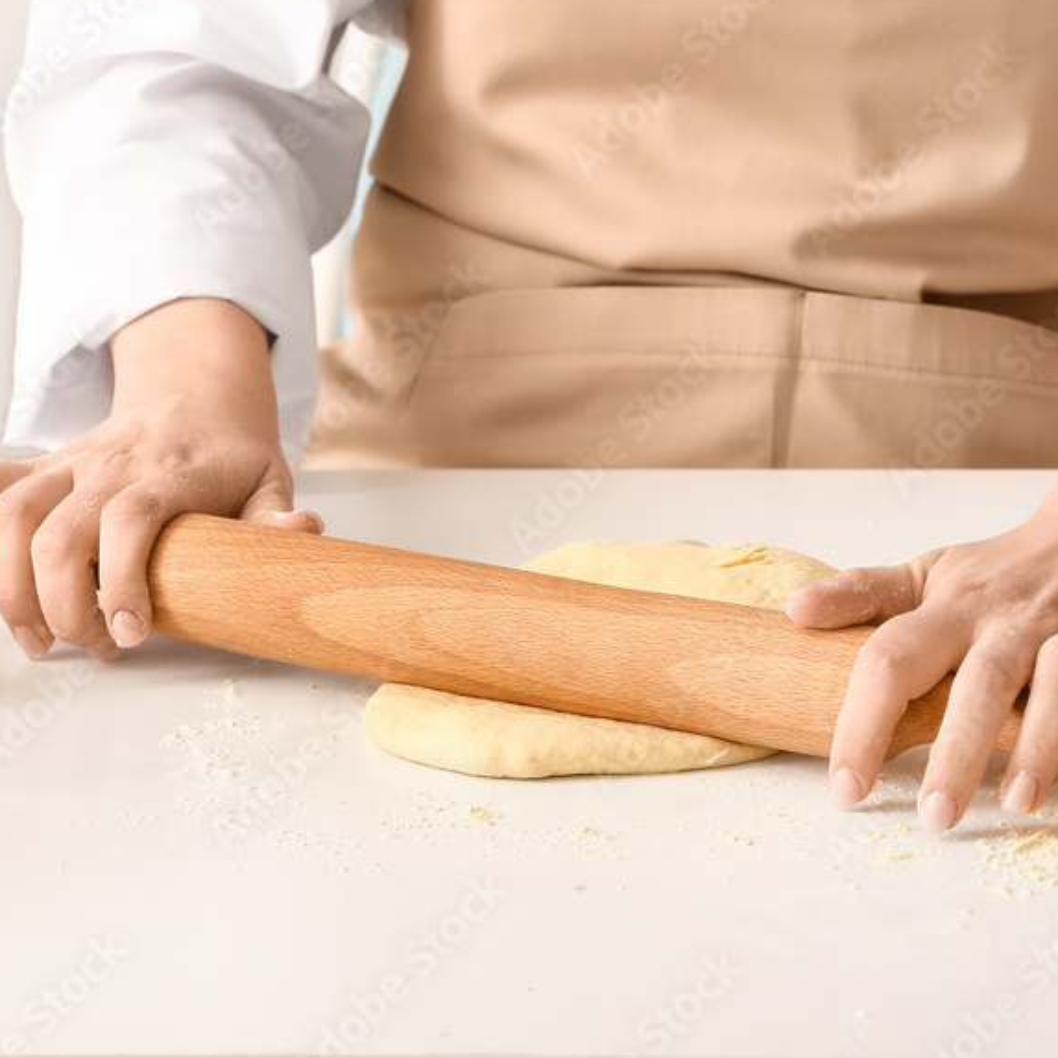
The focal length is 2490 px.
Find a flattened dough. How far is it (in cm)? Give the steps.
Pixel: (571, 733)
Endpoints: (397, 756), (815, 560)
Apparent size = sqrt((815 - 397)^2 + (756 - 560)^2) = 462 px
Physical size: about 15.0 cm
Depth = focal length * physical size / apparent size = 2490 * 15.0 / 462 = 80.8 cm
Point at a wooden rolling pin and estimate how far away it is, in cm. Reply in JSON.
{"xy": [523, 641], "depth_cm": 81.1}
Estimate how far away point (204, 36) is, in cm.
110.0
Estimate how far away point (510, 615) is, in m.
0.814
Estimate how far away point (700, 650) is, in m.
0.795
